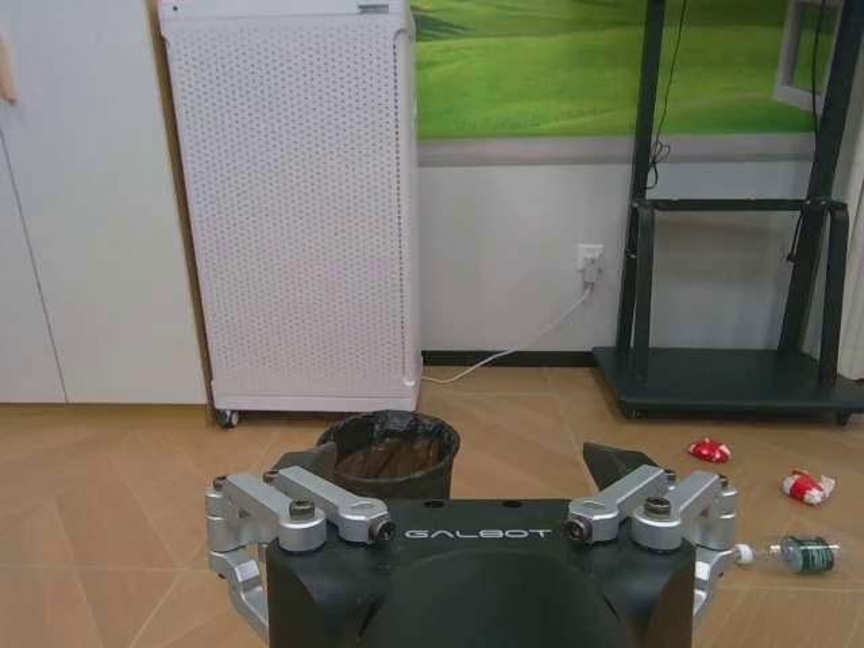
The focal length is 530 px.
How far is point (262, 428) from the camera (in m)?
1.493
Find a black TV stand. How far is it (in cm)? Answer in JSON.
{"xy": [724, 381], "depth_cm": 154.9}
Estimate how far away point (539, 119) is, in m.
1.665
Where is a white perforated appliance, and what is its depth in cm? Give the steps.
Position in the image: (294, 88)
Endpoints: (190, 212), (415, 205)
Span in pixels = √((415 - 190)² + (212 - 205)²) = 225 px
Physical span ≈ 56.1 cm
Distance from the camera = focal length · physical span / span in pixels = 530 · 56.1 / 225 = 132.1 cm
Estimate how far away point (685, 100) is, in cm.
162.5
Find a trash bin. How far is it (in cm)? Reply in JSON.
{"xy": [394, 455], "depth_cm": 97.6}
